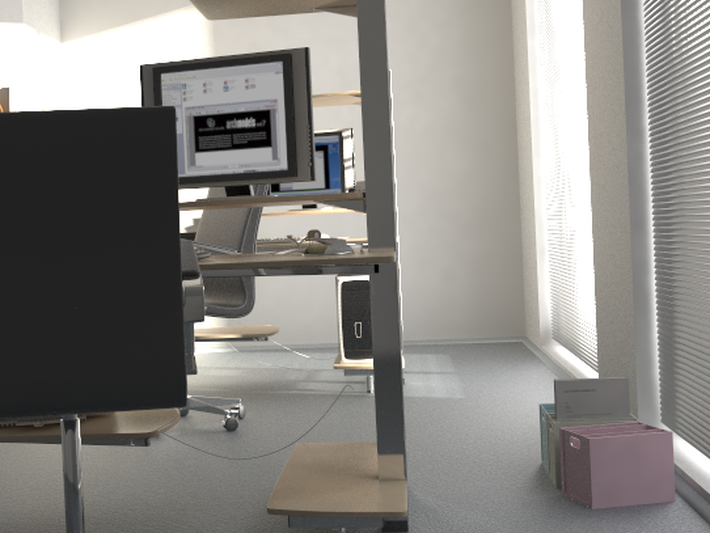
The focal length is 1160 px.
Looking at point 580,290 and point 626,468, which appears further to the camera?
point 580,290

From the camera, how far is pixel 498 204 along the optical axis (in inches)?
302

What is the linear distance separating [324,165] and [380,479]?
10.5ft

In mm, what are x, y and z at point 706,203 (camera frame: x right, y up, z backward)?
(965, 174, -3328)

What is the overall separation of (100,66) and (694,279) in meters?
5.21

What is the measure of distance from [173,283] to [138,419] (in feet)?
3.69

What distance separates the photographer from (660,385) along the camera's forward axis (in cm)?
403

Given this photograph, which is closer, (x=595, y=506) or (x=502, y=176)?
(x=595, y=506)

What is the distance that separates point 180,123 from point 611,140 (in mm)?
1745

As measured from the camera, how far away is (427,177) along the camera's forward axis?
7.67 m

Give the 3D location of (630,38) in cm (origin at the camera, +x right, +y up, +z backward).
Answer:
(93, 77, -404)

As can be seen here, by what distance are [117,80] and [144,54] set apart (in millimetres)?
257

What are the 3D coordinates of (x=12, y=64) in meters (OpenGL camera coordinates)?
(-2.07, 1.22, -6.85)

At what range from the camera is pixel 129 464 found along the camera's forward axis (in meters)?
4.04

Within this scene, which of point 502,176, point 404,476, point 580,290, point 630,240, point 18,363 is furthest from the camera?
point 502,176

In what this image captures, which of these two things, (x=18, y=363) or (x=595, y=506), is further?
(x=595, y=506)

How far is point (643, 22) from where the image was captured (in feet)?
13.3

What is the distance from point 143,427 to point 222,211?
195 cm

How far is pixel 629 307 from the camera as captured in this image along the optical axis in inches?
163

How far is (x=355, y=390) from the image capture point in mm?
5675

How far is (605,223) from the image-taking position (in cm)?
453

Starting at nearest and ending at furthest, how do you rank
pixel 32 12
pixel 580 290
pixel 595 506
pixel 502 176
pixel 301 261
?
pixel 301 261 → pixel 595 506 → pixel 580 290 → pixel 32 12 → pixel 502 176

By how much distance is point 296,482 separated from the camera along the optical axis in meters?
3.05
